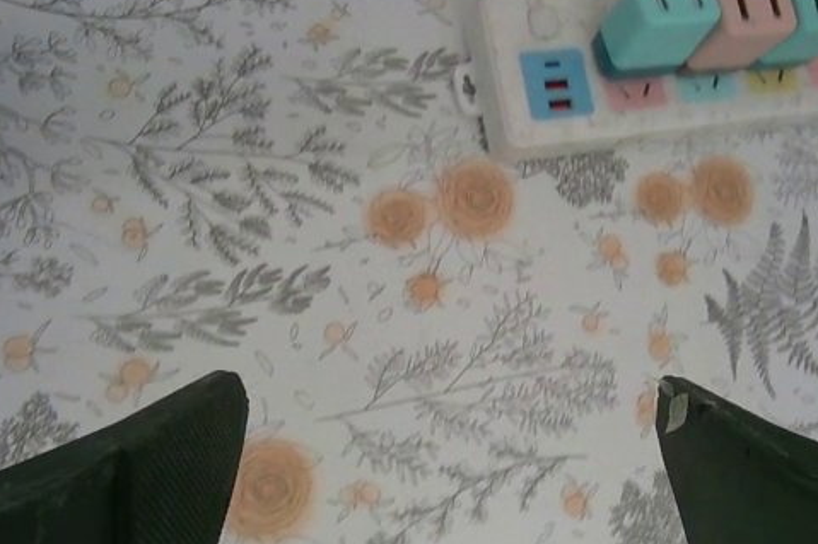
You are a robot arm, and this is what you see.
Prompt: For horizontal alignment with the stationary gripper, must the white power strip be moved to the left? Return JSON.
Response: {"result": true}

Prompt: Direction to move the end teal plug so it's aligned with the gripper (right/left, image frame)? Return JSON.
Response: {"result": "left"}

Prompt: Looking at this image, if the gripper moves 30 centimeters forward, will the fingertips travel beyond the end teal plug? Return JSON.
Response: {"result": true}

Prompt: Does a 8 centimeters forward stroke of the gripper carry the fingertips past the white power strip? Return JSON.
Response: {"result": false}

